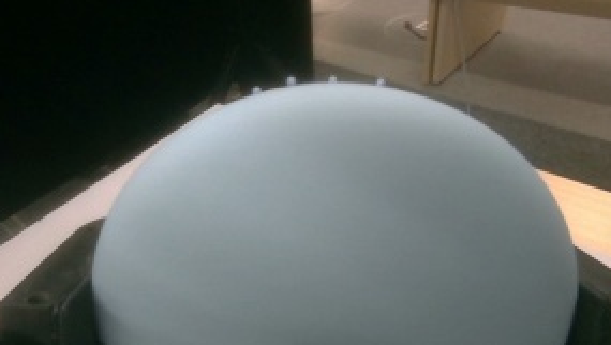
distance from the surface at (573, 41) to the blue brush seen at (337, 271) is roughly 242.3 cm
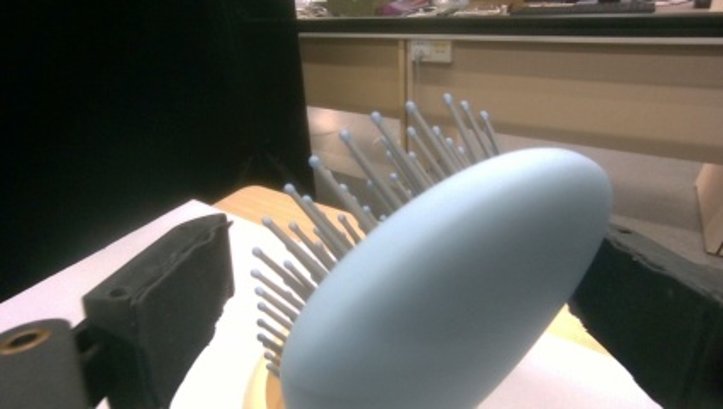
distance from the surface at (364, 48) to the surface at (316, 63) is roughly 29.2 cm
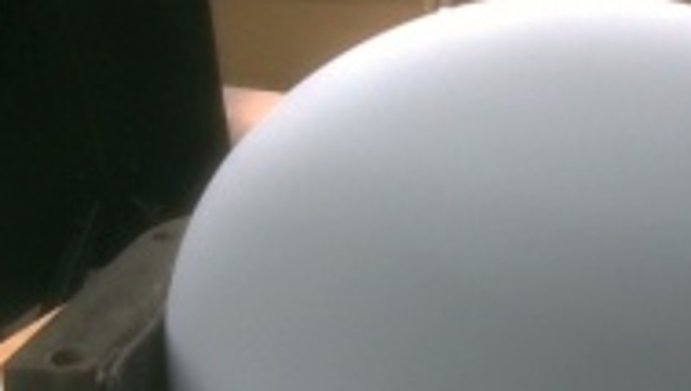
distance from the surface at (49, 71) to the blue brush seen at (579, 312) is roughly 140.5 cm
